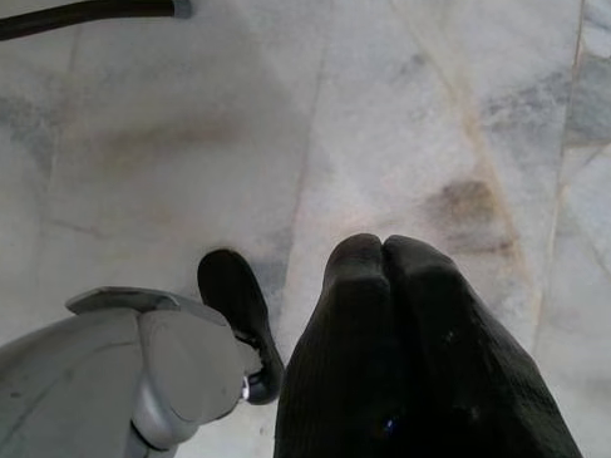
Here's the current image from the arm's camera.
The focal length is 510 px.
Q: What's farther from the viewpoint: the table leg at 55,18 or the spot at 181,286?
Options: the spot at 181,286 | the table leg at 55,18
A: the spot at 181,286
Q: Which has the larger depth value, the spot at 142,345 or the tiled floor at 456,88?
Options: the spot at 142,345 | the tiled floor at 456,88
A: the tiled floor at 456,88
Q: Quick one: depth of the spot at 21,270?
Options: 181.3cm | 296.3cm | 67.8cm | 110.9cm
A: 67.8cm
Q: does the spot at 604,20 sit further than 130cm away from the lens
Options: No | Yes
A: No
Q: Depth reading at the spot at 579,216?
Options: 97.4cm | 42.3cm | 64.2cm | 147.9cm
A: 64.2cm
